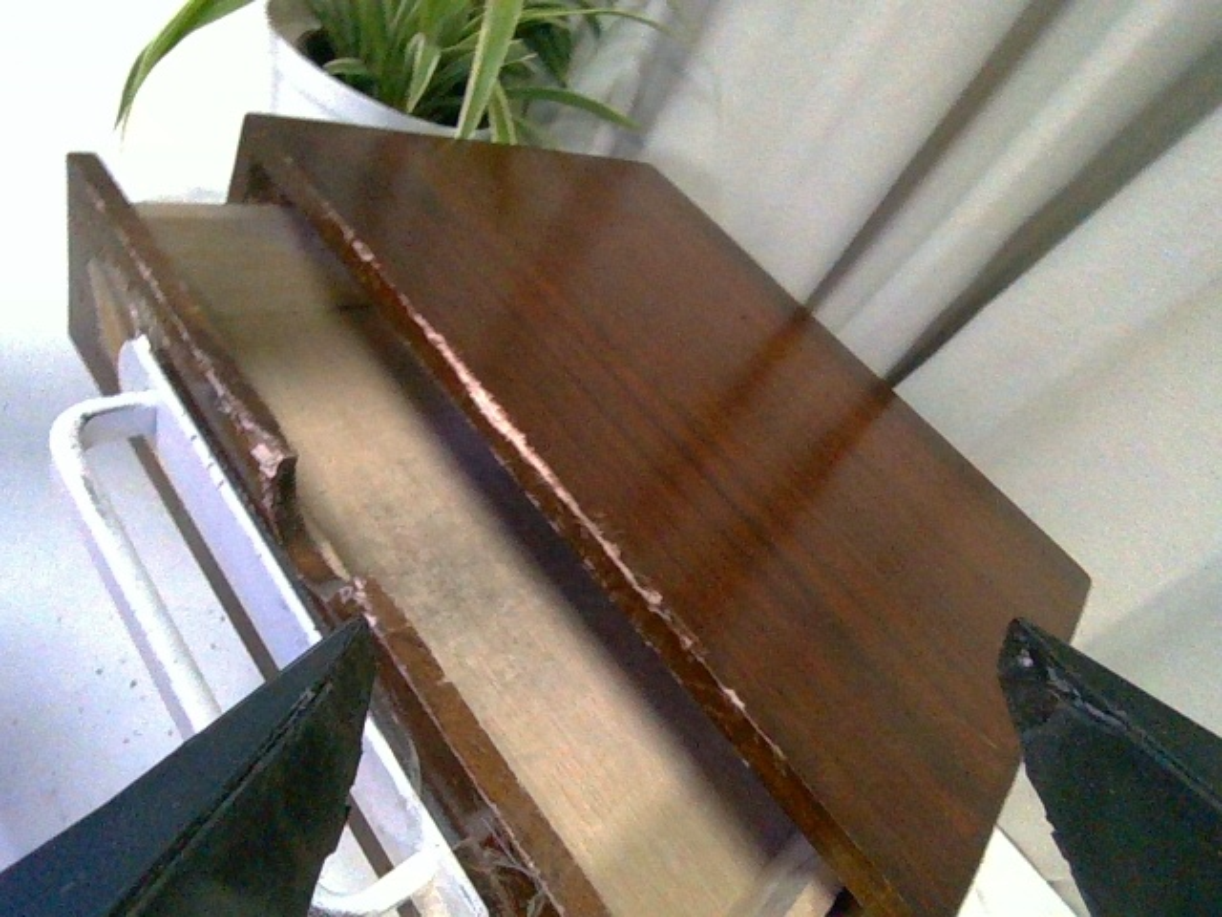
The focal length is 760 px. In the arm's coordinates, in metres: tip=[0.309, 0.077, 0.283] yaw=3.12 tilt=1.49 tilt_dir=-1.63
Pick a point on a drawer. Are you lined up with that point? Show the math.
Drawer: pixel (442, 575)
Where the gripper would land, going straight down: (468, 882)
Offset right in the picture ≈ -0.008 m
Offset up in the picture ≈ 0.145 m
Picture right, in the arm's axes = (cos(yaw), sin(yaw)) = (cos(3.12), sin(3.12)) = (-1.000, 0.022)
Picture up, in the arm's axes = (-sin(yaw), cos(yaw)) = (-0.022, -1.000)
Move = offset right · picture right + offset up · picture up = -0.008 · (-1.000, 0.022) + 0.145 · (-0.022, -1.000) = (0.005, -0.145) m
Target = tip + move = (0.309, 0.077) + (0.005, -0.145) = (0.314, -0.068) m
Length of the move = √(0.005² + (-0.145)²) = 0.145 m
Lined up (within 0.02 m)? 0.145 ≥ 0.02, so no
